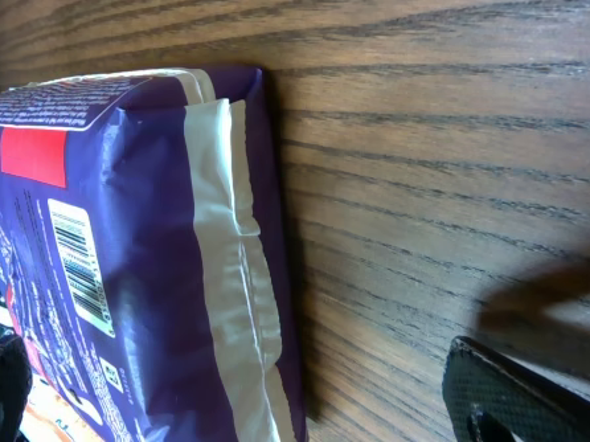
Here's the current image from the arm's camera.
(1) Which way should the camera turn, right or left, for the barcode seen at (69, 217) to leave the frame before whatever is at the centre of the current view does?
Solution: right
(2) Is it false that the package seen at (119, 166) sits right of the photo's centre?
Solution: yes
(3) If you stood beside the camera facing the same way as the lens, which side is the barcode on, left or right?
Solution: left
